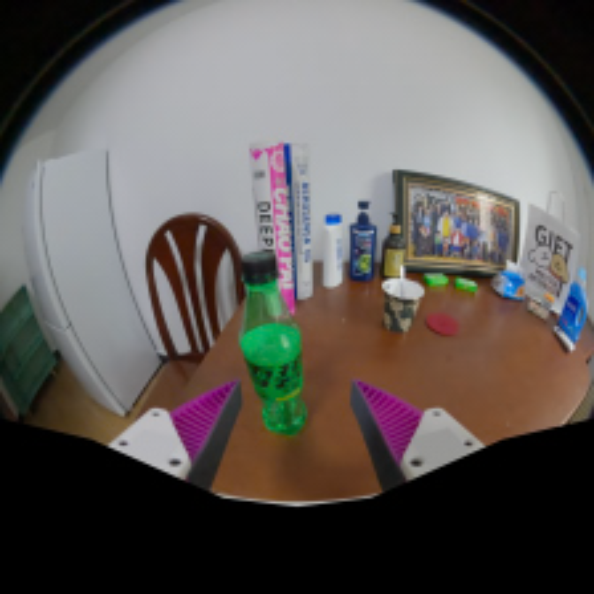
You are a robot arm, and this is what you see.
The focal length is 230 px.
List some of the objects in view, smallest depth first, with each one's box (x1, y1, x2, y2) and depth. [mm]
1. green plastic bottle: [239, 249, 308, 435], 202 mm
2. pink and white box: [249, 143, 294, 313], 387 mm
3. red round coaster: [427, 313, 459, 337], 473 mm
4. patterned paper cup: [382, 278, 424, 331], 492 mm
5. white bottle: [324, 215, 342, 289], 591 mm
6. blue bottle: [350, 202, 377, 281], 619 mm
7. small green object: [424, 273, 448, 286], 647 mm
8. framed group photo: [392, 170, 520, 276], 664 mm
9. brown wooden chair: [146, 215, 244, 363], 756 mm

